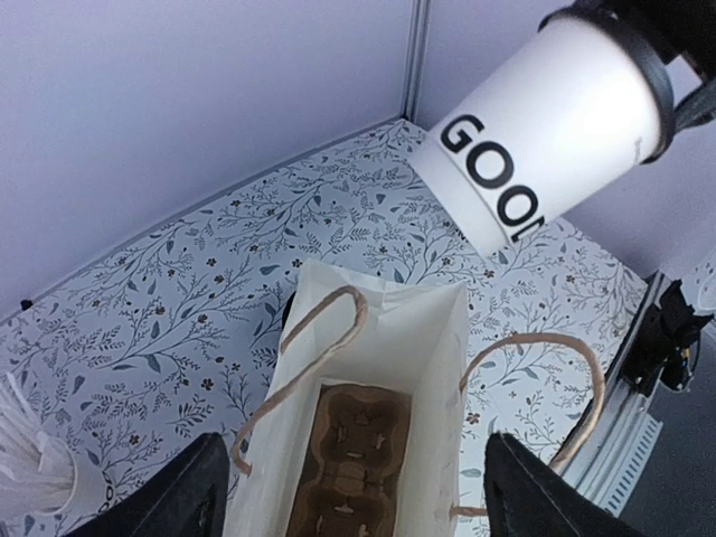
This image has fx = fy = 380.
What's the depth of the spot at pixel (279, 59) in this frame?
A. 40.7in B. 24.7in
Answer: B
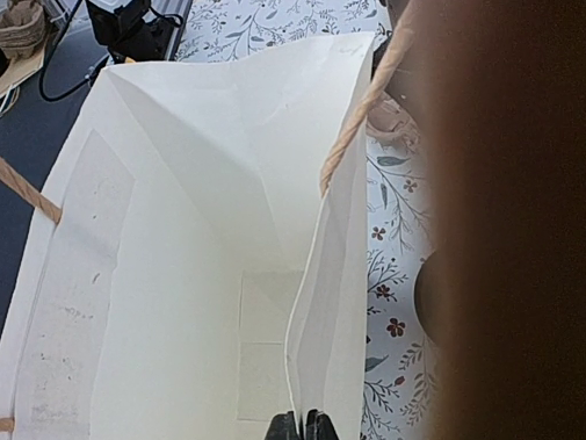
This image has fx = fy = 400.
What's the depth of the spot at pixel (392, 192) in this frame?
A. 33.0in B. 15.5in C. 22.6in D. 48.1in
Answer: B
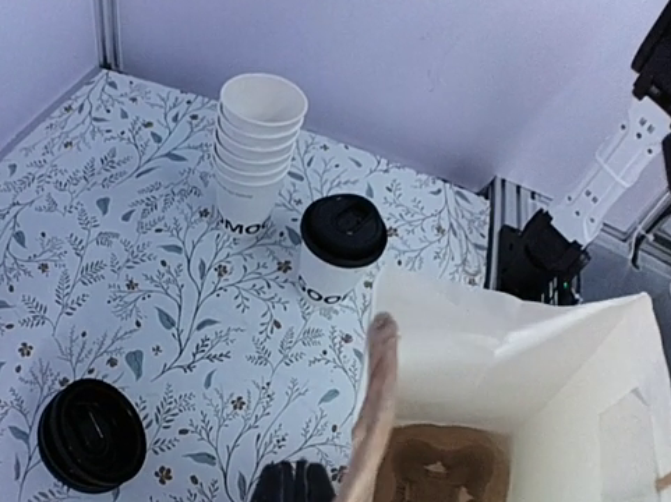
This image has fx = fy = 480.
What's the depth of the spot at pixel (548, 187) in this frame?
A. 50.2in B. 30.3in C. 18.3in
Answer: B
